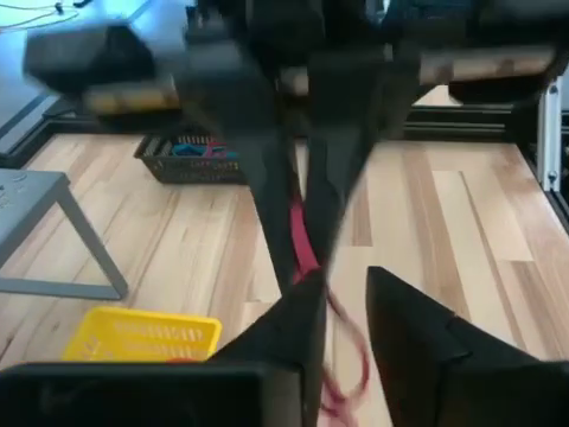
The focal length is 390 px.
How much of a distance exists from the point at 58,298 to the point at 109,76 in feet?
1.118

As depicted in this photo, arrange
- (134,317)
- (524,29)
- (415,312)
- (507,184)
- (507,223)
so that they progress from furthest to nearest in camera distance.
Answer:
1. (507,184)
2. (507,223)
3. (134,317)
4. (524,29)
5. (415,312)

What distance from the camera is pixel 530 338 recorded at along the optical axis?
0.336 metres

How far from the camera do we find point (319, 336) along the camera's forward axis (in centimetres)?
7.4

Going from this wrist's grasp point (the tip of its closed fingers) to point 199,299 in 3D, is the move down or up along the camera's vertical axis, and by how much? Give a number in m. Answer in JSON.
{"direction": "down", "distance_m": 0.067}

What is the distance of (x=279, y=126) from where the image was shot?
0.126 meters

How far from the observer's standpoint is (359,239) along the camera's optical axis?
439mm

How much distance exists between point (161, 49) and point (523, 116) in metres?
0.556

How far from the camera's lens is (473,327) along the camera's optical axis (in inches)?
2.66

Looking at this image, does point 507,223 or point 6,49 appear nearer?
point 507,223

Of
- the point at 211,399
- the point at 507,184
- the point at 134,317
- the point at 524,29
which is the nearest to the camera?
the point at 211,399

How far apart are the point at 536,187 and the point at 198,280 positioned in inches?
17.45

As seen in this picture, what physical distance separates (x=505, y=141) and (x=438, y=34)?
0.526 metres

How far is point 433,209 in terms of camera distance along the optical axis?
46.6 centimetres

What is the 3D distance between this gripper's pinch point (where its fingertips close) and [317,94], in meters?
0.058

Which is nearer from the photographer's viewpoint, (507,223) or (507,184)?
(507,223)

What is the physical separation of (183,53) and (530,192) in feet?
1.636

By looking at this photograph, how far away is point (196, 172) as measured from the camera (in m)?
0.508

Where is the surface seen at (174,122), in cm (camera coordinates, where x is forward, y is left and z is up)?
(17.2, 4.7, 4.0)

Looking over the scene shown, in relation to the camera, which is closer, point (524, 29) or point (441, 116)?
point (524, 29)

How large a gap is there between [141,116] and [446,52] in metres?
0.126

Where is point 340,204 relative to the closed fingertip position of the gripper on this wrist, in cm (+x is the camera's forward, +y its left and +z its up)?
(1.1, 0.1, 2.3)

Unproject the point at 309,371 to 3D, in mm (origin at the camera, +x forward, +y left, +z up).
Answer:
(62, -4, -26)

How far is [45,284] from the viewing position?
419 mm

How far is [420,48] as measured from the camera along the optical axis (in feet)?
0.408

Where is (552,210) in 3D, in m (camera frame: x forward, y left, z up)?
(0.451, -0.335, 0.004)

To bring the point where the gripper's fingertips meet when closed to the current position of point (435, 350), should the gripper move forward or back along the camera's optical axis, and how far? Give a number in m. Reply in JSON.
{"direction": "back", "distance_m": 0.048}
